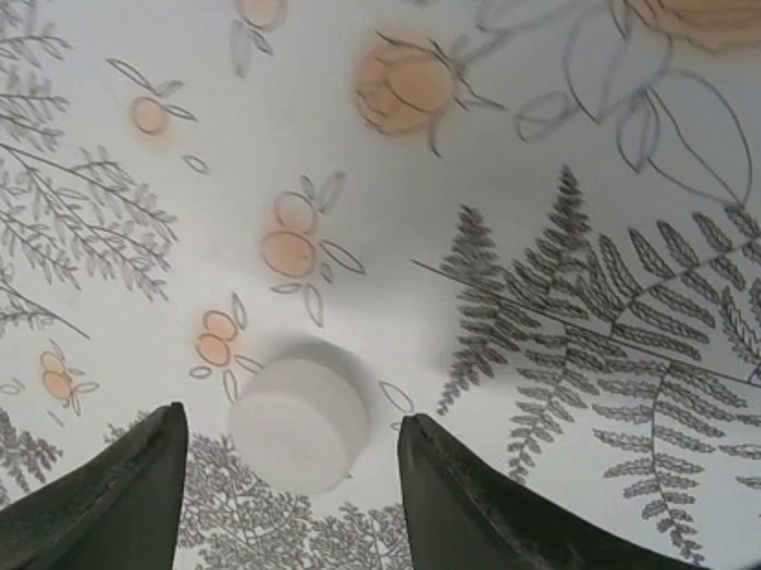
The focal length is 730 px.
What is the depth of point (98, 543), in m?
0.085
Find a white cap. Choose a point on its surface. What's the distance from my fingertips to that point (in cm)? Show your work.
Where the fingertips would meet: at (291, 425), depth ≈ 14.9 cm
White cap: at (300, 412), depth ≈ 17.1 cm
Forward = object depth - fingertip depth = 17.1 - 14.9 = 2.2 cm
Right of the fingertips ≈ 0.2 cm
Down from the fingertips ≈ 0.0 cm
Straight-line distance = sqrt(forward^2 + right^2 + down^2) = sqrt(2.2^2 + 0.2^2 + 0.0^2) = 2.2 cm
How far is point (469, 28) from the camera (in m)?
0.123
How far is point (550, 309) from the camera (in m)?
0.142
